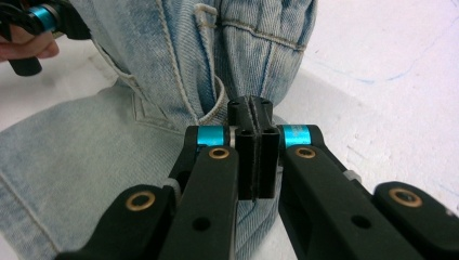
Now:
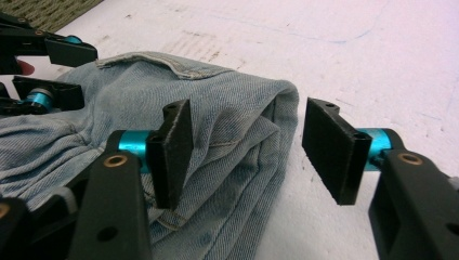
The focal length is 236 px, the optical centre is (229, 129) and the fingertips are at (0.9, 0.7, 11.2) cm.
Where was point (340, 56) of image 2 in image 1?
[364, 98]
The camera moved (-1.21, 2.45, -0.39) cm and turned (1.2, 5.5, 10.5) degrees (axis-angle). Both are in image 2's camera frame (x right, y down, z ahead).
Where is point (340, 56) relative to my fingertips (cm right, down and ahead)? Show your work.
In image 1: (364, 98)
Lens distortion: small
Without the rotation = (364, 98) rotated by (-1.2, -5.5, -10.5) degrees = (328, 83)
Shift in y = 83 - 56 = 27 px
Pixels from centre = 83 - 129 = -46 px
Depth = (focal length · move down - pixels from centre · move ahead) / shift = (236 · 2.45 - (-46) · (-0.39)) / 27 = (578.2 - 17.94) / 27 = 560.26 / 27 = 20.8 cm
Right of the camera = (x - centre x) · depth / focal length = (340 - 229) · 20.8 / 236 = 9.8 cm
Down from the camera = (y - centre y) · depth / focal length = (56 - 129) · 20.8 / 236 = -6.4 cm
From the fingertips = (right, down, depth) - fingertips = (9.8, -6.4, 20.8) - (0.9, 0.7, 11.2) = (8.9, -7.1, 9.6) cm
Would closing now pinch that exact spot? no
